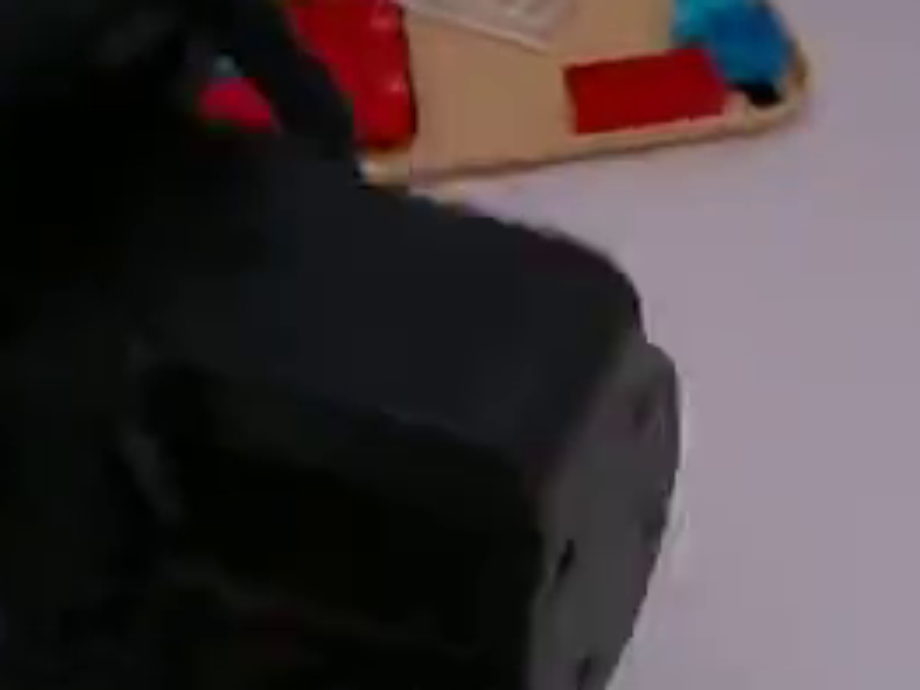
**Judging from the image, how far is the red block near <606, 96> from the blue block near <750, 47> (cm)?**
I get 6.8 cm.

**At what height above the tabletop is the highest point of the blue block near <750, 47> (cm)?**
Its top is 2.9 cm up.

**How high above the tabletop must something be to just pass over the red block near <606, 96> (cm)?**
It reaches 2.5 cm.

